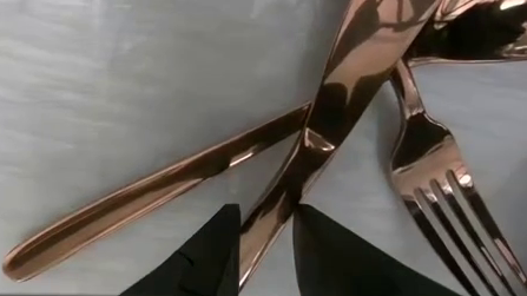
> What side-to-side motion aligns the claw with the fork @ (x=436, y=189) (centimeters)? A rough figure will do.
6 to the right
